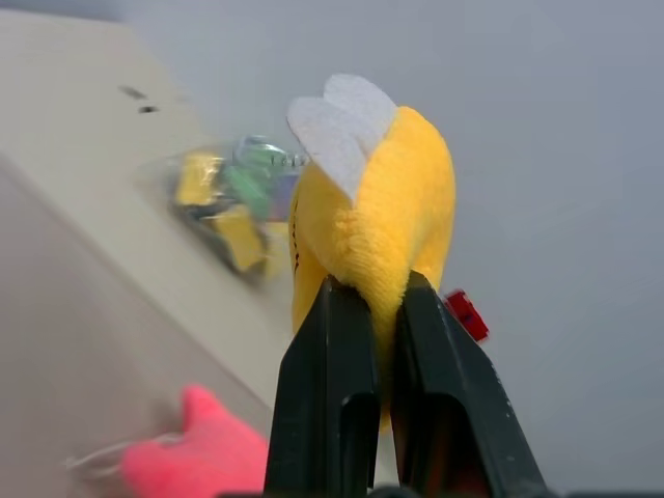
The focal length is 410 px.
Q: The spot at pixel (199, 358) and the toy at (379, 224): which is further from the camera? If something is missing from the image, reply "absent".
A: spot at pixel (199, 358)
